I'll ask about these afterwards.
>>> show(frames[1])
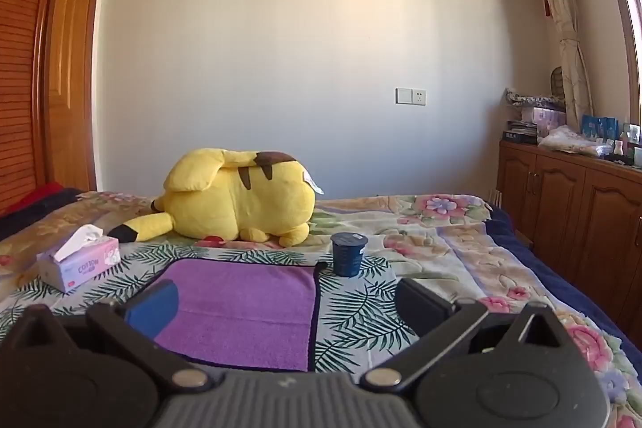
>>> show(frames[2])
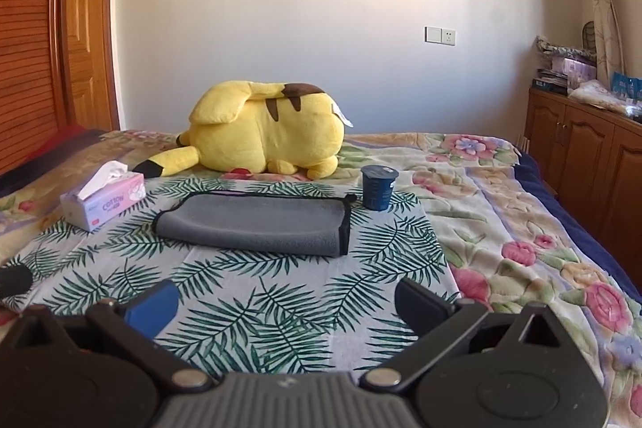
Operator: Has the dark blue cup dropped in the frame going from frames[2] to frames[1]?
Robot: Yes.
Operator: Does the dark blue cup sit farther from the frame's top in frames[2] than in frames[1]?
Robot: No.
